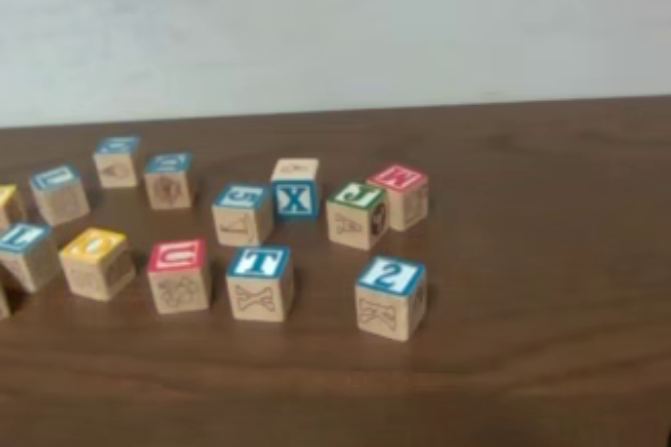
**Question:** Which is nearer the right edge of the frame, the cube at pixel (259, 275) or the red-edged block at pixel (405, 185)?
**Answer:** the red-edged block

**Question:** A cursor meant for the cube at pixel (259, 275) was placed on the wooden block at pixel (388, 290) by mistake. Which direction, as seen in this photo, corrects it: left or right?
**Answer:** left

